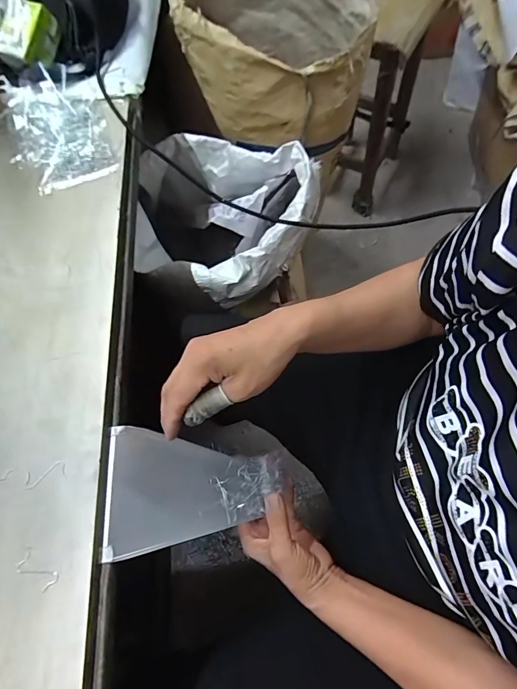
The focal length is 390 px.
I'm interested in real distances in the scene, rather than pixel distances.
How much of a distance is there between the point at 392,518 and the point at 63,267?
18.32 inches

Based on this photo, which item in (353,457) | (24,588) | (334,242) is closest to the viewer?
(24,588)

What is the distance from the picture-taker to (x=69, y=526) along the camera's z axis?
0.314 meters

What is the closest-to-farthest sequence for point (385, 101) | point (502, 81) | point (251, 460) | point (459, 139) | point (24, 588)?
1. point (24, 588)
2. point (251, 460)
3. point (502, 81)
4. point (385, 101)
5. point (459, 139)

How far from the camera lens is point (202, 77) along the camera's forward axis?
822 mm

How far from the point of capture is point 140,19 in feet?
2.290

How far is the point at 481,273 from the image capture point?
0.269 m

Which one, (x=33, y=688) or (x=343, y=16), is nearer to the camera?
(x=33, y=688)

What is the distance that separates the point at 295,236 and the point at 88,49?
1.256 ft

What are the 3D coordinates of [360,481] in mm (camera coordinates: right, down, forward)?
(128, 174, 457)

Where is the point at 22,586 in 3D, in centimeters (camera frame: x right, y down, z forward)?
(-18.8, 19.7, 29.3)

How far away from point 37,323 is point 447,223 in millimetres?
1449

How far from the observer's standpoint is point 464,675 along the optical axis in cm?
28.0

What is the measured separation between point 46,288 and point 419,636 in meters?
0.506

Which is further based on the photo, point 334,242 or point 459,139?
point 459,139

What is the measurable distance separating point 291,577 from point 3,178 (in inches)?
22.61

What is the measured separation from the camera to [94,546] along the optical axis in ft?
1.012

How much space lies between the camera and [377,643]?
1.046 ft

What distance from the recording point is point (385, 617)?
0.330m

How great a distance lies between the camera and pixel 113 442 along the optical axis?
1.166 feet

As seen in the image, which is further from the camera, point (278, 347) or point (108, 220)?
point (108, 220)

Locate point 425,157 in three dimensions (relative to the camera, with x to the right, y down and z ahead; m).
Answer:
(0.700, -0.744, 1.729)

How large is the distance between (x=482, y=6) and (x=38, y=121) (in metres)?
1.350
